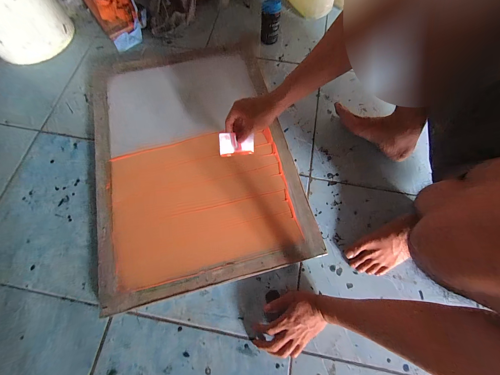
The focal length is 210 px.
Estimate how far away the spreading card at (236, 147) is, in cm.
51.0
